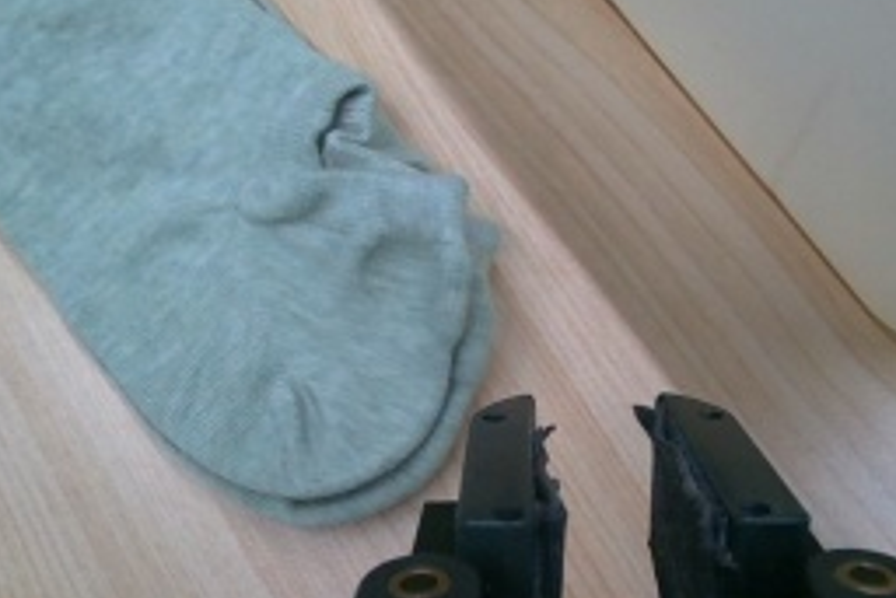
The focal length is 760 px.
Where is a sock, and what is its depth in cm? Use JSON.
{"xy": [257, 253], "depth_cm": 17.1}
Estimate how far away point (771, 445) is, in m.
0.16
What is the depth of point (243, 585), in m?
0.16
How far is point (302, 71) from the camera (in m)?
0.18
